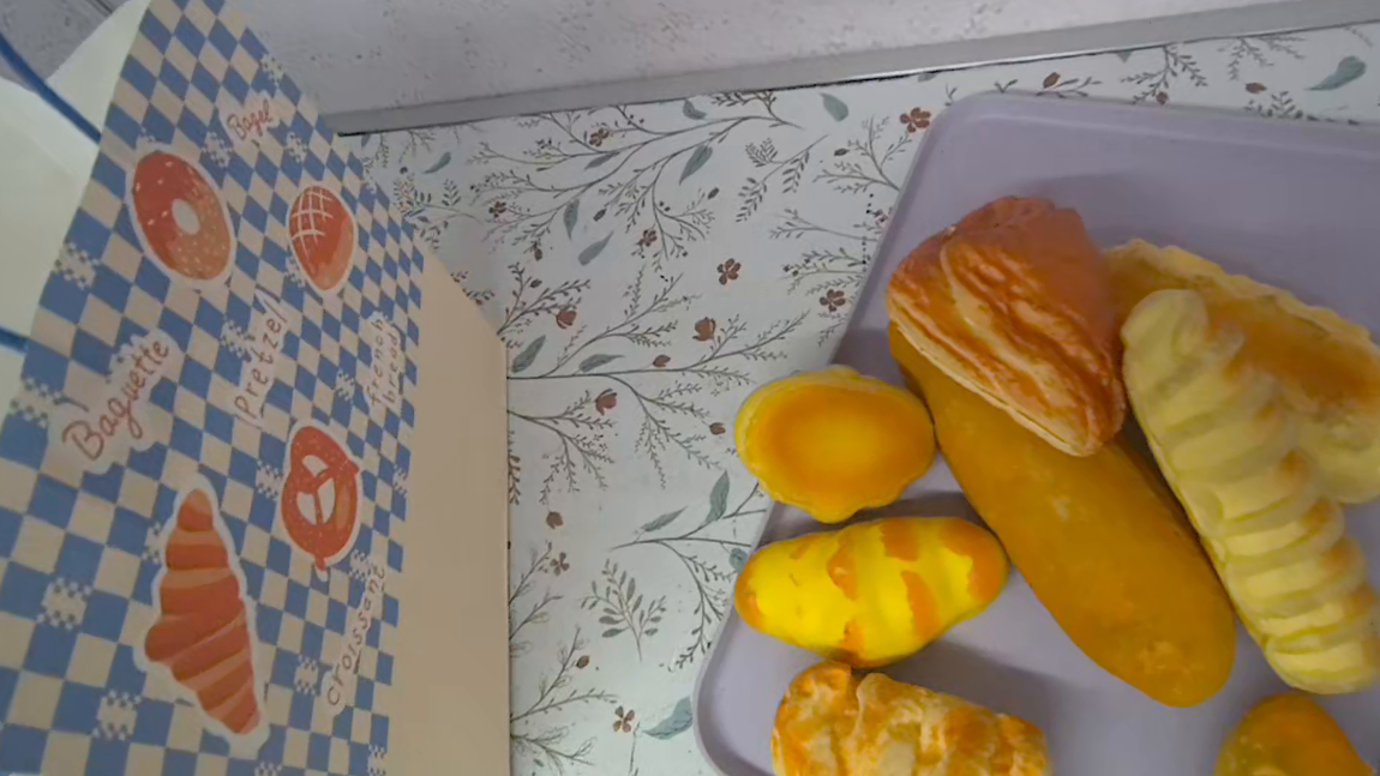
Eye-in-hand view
Pushing the long loaf away from the round bun at <831, 439>: left or right, camera view?
=> right
Counting pixel rows from the top of the image, which of the flaky pastry or the round bun at <831, 439> has the lower row index?
=> the round bun
If a cover slid in from the right edge of the image, would the long loaf be hidden before or after the round bun at <831, 439>?
=> before
If the robot was trying to centre the flaky pastry, did its aim overshoot to the left?
=> yes
